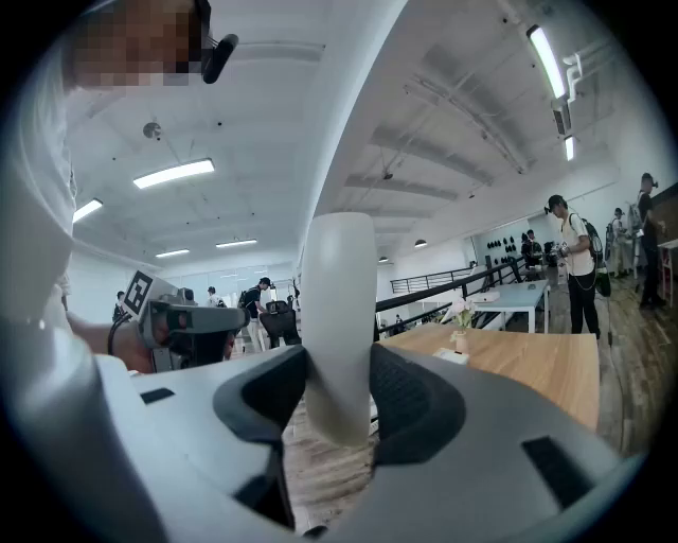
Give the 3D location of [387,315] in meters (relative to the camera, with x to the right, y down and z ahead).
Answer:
(2.678, 2.545, 8.346)

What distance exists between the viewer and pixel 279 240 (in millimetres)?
5638

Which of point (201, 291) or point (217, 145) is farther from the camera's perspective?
point (201, 291)

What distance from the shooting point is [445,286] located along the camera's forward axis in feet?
5.234

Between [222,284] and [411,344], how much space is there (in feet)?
20.650

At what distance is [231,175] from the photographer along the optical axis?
2669mm

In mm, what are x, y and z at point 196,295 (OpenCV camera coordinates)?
(-5195, 967, 4691)

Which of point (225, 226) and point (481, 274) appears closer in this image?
point (481, 274)

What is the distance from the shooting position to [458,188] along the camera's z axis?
14.842ft

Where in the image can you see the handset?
(339, 318)

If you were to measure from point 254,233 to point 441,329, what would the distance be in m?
5.860

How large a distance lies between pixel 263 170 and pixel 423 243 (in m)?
6.098

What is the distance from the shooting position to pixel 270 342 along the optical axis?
2.086 meters

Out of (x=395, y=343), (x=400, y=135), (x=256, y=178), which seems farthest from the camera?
(x=256, y=178)

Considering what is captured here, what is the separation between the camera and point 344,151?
40.65 inches

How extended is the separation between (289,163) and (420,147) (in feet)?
8.903

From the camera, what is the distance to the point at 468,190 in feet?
15.088

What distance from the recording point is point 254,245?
17.608 ft
